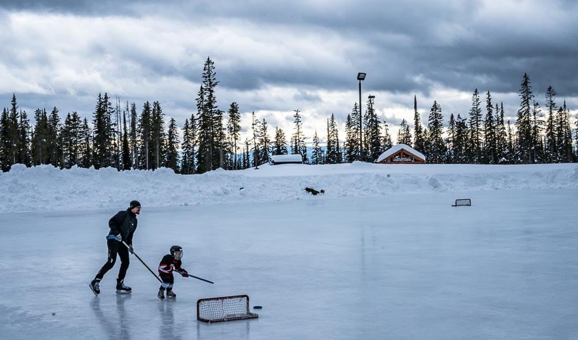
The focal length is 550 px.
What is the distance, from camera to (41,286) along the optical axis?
9.14m

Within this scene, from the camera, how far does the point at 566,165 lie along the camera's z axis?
139 ft

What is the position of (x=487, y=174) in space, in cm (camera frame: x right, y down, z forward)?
(1417, 31, 3944)

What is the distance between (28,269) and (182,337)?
6033mm

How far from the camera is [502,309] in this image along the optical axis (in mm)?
7031

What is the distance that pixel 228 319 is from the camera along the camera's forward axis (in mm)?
6797

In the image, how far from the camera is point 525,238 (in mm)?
13797

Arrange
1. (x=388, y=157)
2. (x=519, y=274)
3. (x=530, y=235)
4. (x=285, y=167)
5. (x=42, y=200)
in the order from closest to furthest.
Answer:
(x=519, y=274) → (x=530, y=235) → (x=42, y=200) → (x=285, y=167) → (x=388, y=157)

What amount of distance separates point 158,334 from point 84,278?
4298 mm

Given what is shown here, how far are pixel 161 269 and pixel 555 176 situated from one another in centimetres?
3686

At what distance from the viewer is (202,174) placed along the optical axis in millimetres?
34312

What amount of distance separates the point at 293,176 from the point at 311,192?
3.11 meters

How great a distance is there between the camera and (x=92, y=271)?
10.6 metres

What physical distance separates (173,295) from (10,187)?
2234 cm

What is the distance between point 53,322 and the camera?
22.4ft

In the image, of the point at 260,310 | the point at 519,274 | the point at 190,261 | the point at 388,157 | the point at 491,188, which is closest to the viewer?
the point at 260,310

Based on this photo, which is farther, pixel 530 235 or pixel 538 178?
pixel 538 178

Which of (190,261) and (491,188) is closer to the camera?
(190,261)

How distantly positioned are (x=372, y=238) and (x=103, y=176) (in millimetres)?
20558

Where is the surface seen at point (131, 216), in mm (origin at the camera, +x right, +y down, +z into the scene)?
(-2427, 724, 8555)

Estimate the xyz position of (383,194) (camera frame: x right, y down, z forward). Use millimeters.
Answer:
(5776, 1520, 33781)

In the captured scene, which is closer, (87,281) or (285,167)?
(87,281)

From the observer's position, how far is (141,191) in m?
28.9
